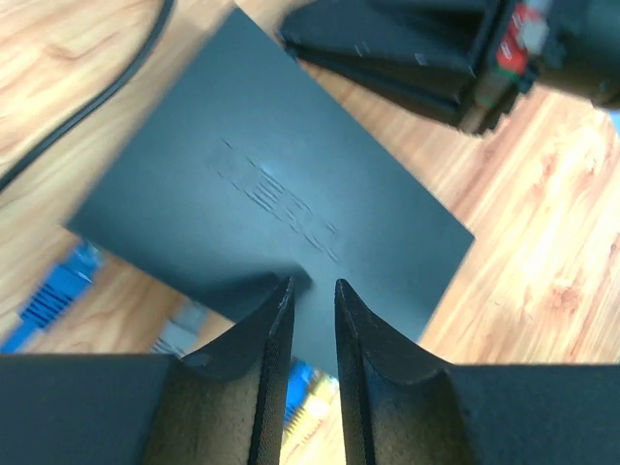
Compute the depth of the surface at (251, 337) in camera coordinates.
About 87 millimetres.
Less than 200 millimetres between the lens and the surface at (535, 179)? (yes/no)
No
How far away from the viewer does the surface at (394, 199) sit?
178 millimetres from the camera.
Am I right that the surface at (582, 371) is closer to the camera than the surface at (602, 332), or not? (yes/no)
Yes
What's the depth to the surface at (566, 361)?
I'd say 308 millimetres.
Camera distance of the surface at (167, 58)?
Depth: 156 millimetres.
